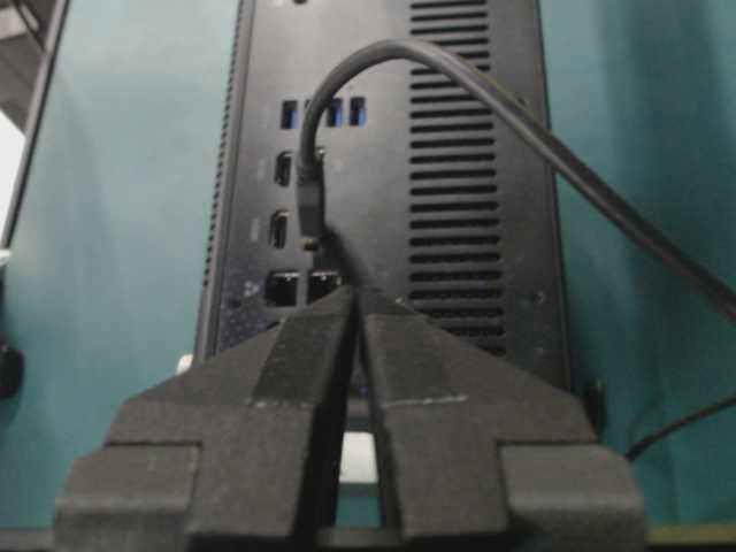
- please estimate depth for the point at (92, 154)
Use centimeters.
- It's roughly 51.2 centimeters from the lens.
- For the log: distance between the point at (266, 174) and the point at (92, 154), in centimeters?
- I'd say 29.1 centimeters.
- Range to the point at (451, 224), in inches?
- Approximately 10.1 inches.
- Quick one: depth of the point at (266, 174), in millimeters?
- Estimated at 268 millimeters.
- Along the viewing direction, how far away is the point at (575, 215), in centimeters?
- The point at (575, 215) sits about 46.5 centimeters away.
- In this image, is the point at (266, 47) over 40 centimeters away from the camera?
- Nope.
